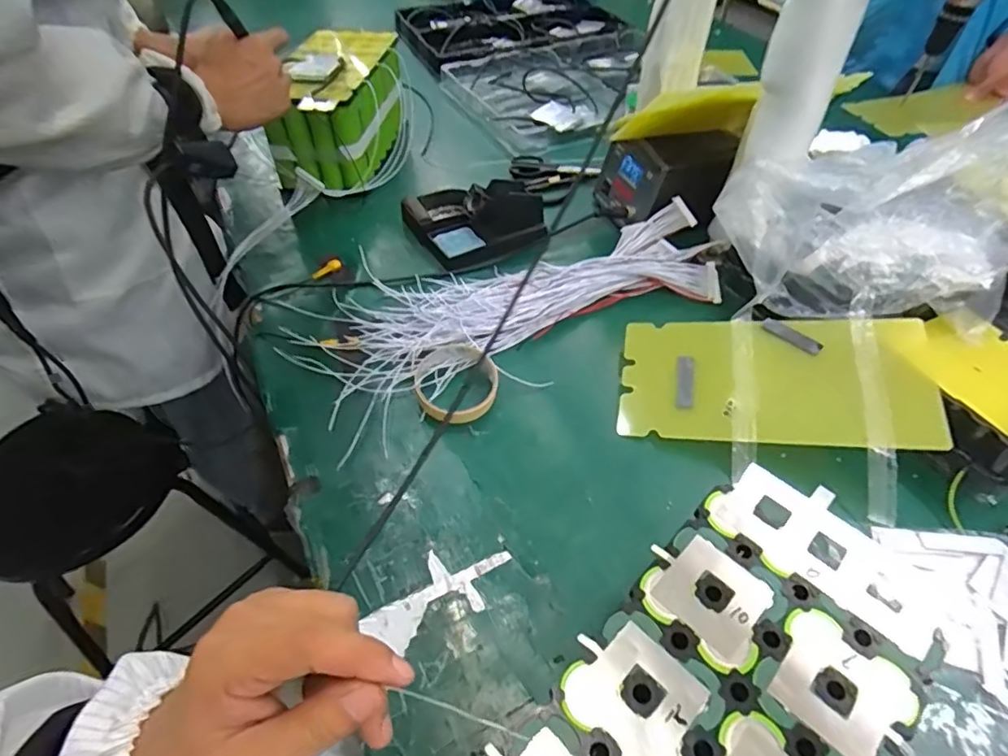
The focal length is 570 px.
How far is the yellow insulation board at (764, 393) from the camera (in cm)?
54.5
